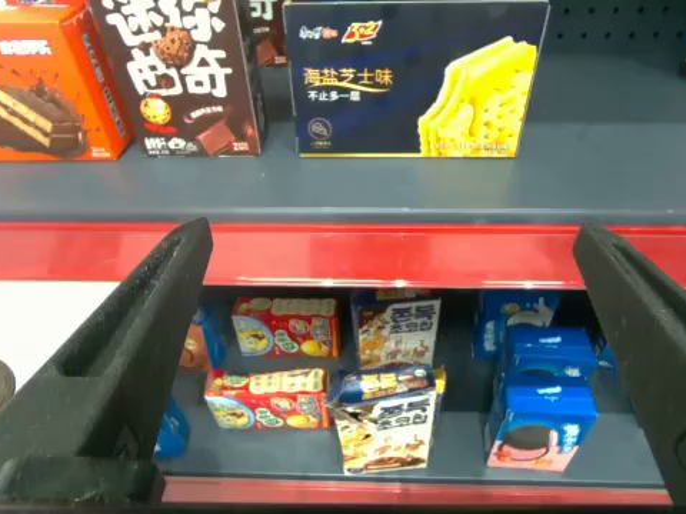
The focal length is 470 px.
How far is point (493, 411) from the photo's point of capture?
1.773 ft

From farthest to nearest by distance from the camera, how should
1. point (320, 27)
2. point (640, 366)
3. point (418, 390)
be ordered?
point (418, 390) → point (320, 27) → point (640, 366)

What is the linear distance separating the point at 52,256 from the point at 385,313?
345 millimetres

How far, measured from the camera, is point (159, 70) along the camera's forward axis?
308mm

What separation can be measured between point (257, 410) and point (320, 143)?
386 millimetres

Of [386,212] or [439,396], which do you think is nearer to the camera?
[386,212]

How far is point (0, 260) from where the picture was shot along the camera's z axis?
304mm

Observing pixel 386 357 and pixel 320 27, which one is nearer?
pixel 320 27

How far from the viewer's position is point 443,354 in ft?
2.118

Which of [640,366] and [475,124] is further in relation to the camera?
[475,124]

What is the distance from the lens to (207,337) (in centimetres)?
59.8

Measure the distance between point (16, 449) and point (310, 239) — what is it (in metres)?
0.229

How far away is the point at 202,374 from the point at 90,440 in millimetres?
628

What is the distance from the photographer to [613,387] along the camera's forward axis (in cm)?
61.9

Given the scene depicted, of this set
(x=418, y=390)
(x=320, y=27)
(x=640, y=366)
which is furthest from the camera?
(x=418, y=390)

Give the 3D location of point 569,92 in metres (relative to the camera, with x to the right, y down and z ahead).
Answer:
(0.204, -0.148, 0.416)

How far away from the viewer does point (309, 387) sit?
56.2 centimetres

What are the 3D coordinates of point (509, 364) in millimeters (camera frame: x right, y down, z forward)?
(190, 123, 526)

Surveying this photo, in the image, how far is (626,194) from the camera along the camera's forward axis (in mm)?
308

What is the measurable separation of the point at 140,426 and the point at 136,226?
236 mm

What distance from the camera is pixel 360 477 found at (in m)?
0.557

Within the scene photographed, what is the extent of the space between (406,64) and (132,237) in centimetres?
20.5

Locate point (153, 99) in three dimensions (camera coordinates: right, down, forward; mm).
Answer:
(-128, -107, 322)
